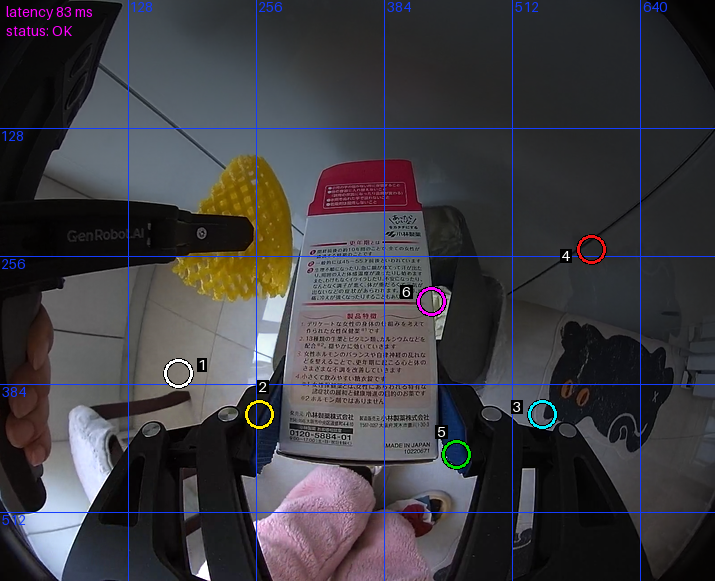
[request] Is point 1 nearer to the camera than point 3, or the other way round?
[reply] point 3
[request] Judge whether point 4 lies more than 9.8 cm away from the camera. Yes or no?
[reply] yes
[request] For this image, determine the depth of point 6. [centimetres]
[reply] 10.4 cm
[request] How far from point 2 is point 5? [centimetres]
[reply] 6.3 cm
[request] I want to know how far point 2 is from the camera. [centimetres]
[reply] 7.6 cm
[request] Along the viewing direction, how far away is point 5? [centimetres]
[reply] 7.2 cm
